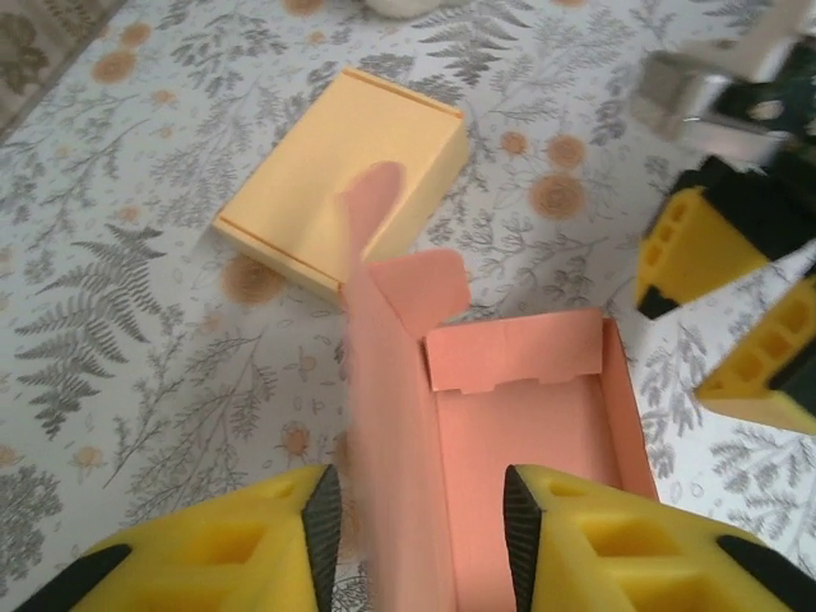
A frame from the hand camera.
Operator: In this picture, the yellow box @ (284, 222) is left of the gripper or right?
Robot: left
Operator: how far is the yellow box @ (284, 222) in front of gripper along the direction its pointing
In centimetres, please. A rough figure will do.
Robot: 24
Operator: pointing line of jaws within 5 cm of the paper box @ (457, 402)
Robot: No.
Operator: how far ahead along the gripper direction is the paper box @ (457, 402)
In centimetres, please. A rough figure will do.
Robot: 17
